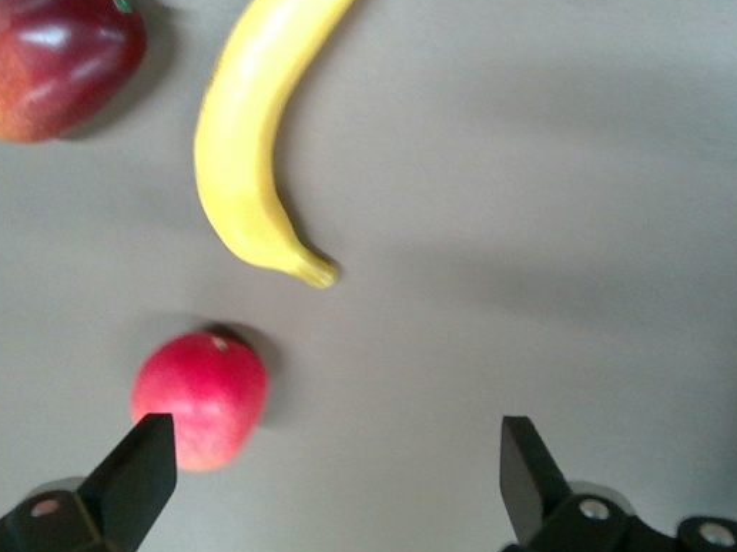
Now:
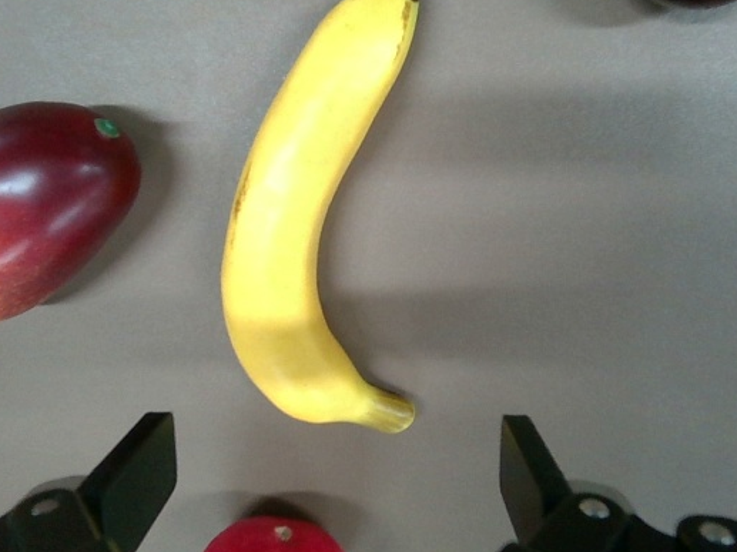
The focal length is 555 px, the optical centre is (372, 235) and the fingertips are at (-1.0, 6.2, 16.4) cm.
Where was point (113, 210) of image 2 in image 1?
[121, 70]
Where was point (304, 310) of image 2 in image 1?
[256, 175]
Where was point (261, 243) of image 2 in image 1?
[226, 114]
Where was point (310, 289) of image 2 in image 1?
[263, 159]
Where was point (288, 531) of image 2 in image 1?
[224, 344]
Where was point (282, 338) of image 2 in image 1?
[236, 194]
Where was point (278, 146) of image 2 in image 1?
[247, 38]
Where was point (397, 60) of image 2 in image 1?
out of view
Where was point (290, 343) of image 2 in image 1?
[242, 199]
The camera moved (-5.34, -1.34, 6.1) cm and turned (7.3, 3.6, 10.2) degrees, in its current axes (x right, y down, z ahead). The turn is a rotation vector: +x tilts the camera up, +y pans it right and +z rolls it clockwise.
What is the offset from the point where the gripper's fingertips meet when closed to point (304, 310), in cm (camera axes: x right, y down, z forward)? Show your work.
Same point in image 1: (256, 175)
Lens distortion: small
With the camera's turn undone = (256, 175) rotated by (-7.3, -3.6, -10.2) degrees = (217, 270)
Disparity in x = 217 - 304 = -87 px
Pixels from centre = 217 - 372 = -155 px
Depth = (focal length * move right - pixels from centre * move ahead) / disparity = (555 * (-5.34) - (-155) * 6.1) / (-87) = (-2963.7 - (-945.5)) / (-87) = -2018.2 / (-87) = 23.2 cm
Right of the camera = (x - centre x) * depth / focal length = (304 - 372) * 23.2 / 555 = -2.8 cm
Down from the camera = (y - centre y) * depth / focal length = (310 - 235) * 23.2 / 555 = 3.1 cm
Offset = (right, down, depth) - fingertips = (-2.8, 3.1, 23.2) - (-1.0, 6.2, 16.4) = (-1.8, -3.1, 6.8) cm
Would the fingertips close on that exact spot? no
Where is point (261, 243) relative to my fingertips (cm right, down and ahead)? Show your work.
Same point in image 1: (226, 114)
Lens distortion: small
With the camera's turn undone = (226, 114) rotated by (-7.3, -3.6, -10.2) degrees = (178, 215)
Disparity in x = 178 - 261 = -83 px
Pixels from centre = 178 - 372 = -194 px
Depth = (focal length * move right - pixels from centre * move ahead) / disparity = (555 * (-5.34) - (-194) * 6.1) / (-83) = (-2963.7 - (-1183.4)) / (-83) = -1780.3 / (-83) = 21.4 cm
Right of the camera = (x - centre x) * depth / focal length = (261 - 372) * 21.4 / 555 = -4.3 cm
Down from the camera = (y - centre y) * depth / focal length = (243 - 235) * 21.4 / 555 = 0.3 cm
Offset = (right, down, depth) - fingertips = (-4.3, 0.3, 21.4) - (-1.0, 6.2, 16.4) = (-3.3, -5.9, 5.0) cm
Would the fingertips close on that exact spot? no
